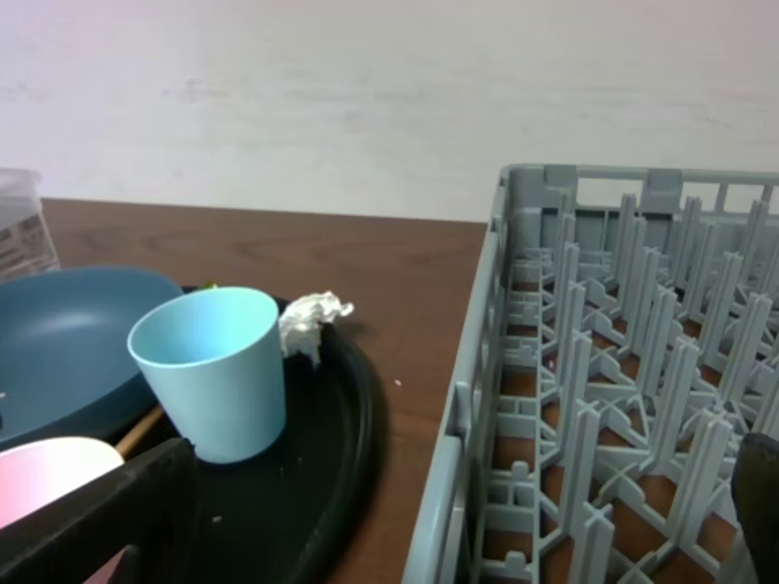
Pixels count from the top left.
tip-to-round black tray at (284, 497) offset (mm) = left: 102, down: 155, forward: 145
the large dark blue bowl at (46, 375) horizontal offset from tool tip (mm) = left: 304
remaining gripper advance to the large dark blue bowl (mm) = 242
